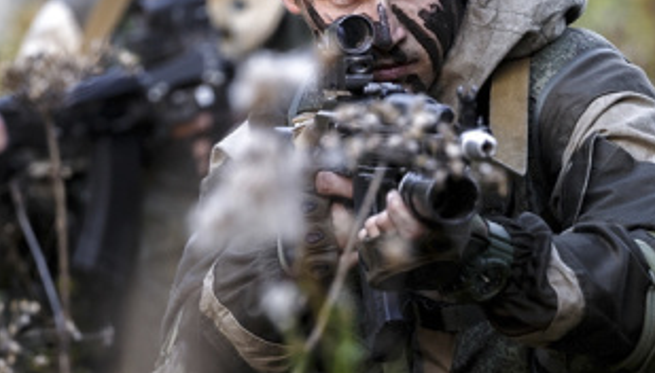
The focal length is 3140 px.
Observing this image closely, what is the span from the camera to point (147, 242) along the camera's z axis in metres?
8.84

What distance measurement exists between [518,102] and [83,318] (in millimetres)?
3537

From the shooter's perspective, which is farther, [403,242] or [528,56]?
[528,56]

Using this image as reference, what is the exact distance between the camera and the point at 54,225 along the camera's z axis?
8.59m

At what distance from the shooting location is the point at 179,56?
8.99 meters

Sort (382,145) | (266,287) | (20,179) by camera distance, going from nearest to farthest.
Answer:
(382,145) → (266,287) → (20,179)

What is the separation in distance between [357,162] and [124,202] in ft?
13.9

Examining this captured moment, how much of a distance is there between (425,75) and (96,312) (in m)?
3.46

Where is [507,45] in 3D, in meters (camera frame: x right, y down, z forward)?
(0.30, -0.23, 5.23)

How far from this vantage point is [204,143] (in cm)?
883

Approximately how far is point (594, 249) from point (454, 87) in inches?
31.6

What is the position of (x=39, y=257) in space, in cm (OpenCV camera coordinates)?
(-58, 14, 636)

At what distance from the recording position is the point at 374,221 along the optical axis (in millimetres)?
4384

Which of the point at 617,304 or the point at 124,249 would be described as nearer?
the point at 617,304

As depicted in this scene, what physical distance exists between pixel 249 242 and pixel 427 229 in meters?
1.04

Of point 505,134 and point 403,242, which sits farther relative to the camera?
point 505,134

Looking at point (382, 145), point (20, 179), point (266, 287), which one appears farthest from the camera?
point (20, 179)

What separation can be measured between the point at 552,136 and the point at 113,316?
3.53 m

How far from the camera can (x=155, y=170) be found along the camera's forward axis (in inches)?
357

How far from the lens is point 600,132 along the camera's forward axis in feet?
16.5

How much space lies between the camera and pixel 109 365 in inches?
328

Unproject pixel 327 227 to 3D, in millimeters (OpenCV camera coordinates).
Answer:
(0, 63, 4783)

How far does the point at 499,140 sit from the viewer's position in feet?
17.0
